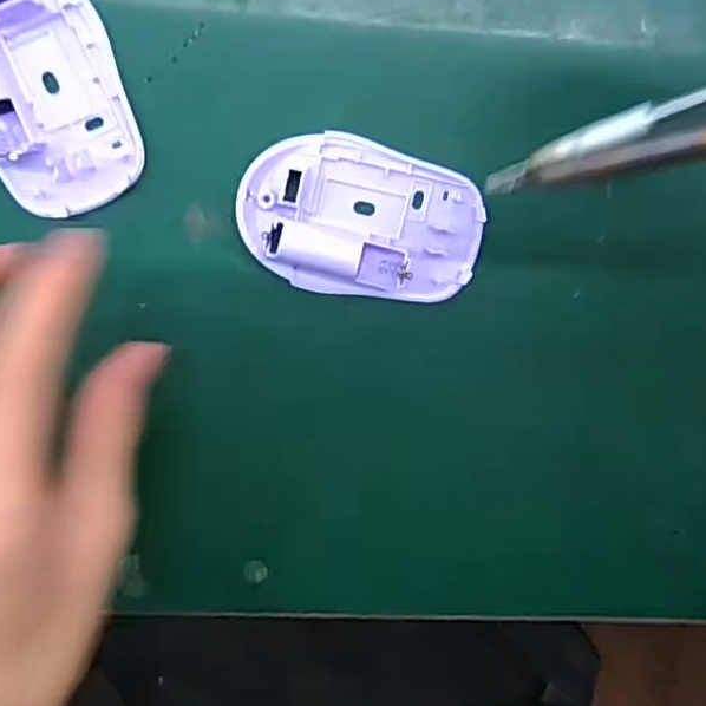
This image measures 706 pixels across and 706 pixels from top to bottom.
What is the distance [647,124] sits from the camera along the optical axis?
160 millimetres

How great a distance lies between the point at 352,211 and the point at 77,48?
4.84 inches

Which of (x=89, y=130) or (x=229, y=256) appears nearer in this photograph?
(x=89, y=130)

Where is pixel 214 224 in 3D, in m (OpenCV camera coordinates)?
(-0.057, -0.054, 0.277)

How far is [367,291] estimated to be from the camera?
0.281 metres

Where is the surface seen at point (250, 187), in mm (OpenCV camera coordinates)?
(-41, -67, 264)

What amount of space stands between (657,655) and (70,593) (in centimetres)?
90.2

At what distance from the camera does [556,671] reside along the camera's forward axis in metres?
0.418

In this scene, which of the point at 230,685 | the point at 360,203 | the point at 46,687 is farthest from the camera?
the point at 230,685

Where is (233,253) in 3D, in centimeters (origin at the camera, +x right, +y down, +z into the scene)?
(-5.0, -4.3, 28.3)

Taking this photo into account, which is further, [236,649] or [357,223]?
[236,649]

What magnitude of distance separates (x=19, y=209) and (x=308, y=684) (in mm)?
269

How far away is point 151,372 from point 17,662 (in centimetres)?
9.1

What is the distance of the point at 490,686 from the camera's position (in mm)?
395

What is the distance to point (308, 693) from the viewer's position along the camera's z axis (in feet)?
1.245

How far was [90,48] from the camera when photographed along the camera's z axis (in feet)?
0.807

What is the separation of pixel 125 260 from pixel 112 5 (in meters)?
0.099

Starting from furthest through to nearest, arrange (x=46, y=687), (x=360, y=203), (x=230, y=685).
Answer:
(x=230, y=685)
(x=360, y=203)
(x=46, y=687)

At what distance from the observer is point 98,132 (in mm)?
258

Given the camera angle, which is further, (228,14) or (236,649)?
(236,649)

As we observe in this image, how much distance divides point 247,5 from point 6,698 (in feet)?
0.793

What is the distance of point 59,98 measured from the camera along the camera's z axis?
0.828ft

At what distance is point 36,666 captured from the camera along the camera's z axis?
23.0cm
